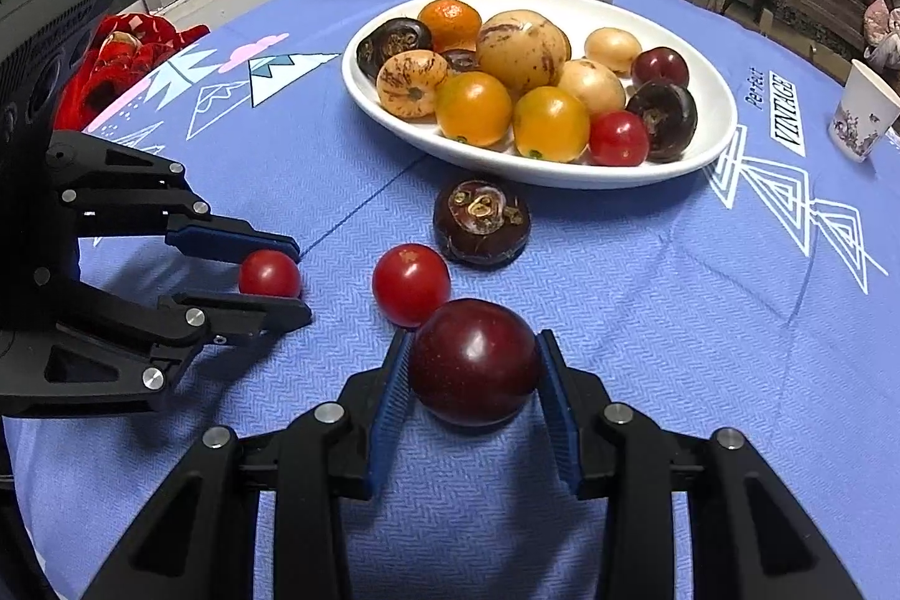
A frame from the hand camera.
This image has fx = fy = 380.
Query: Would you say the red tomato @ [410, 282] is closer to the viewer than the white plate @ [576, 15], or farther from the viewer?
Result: Closer
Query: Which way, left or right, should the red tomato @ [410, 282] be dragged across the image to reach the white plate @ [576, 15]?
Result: Right
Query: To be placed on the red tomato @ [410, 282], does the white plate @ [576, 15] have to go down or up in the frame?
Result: Down
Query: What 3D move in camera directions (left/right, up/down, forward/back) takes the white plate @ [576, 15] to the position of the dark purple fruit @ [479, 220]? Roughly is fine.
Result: Left: 9 cm, then down: 20 cm, then back: 14 cm
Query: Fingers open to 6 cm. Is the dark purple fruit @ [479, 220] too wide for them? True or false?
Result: False
